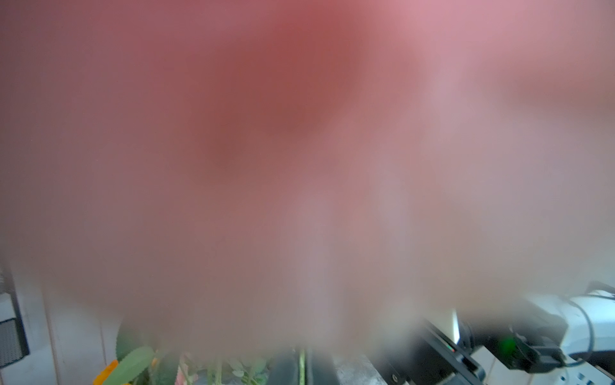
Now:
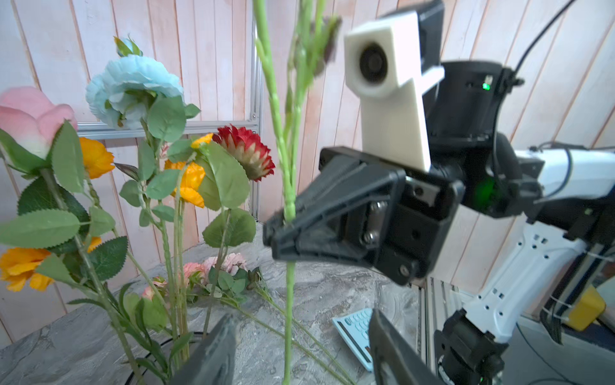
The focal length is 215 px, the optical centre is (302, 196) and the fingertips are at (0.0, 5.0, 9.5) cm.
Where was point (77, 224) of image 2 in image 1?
[151, 355]
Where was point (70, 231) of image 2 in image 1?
[147, 362]
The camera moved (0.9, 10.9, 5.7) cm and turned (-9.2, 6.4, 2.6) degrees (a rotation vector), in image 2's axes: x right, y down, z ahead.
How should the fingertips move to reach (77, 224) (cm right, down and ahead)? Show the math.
In image 1: (151, 355)
Lens distortion: small, but non-square pixels can throw off triangulation
Estimated depth ≈ 17.4 cm
Right of the camera ≈ -18.2 cm
Down from the camera ≈ 2.1 cm
From the fingertips = (right, down, depth) - fingertips = (-18.2, 2.1, 17.4) - (0.0, 5.0, 9.5) = (-18.2, -2.9, 7.9) cm
If I closed now, would that point be between the fingertips? no
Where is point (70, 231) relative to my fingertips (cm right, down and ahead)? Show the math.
In image 1: (147, 362)
Lens distortion: small, but non-square pixels can throw off triangulation
Estimated depth ≈ 17.1 cm
Right of the camera ≈ -18.5 cm
Down from the camera ≈ 2.5 cm
From the fingertips = (right, down, depth) - fingertips = (-18.5, 2.5, 17.1) - (0.0, 5.0, 9.5) = (-18.5, -2.5, 7.6) cm
If I closed now, would that point be between the fingertips? no
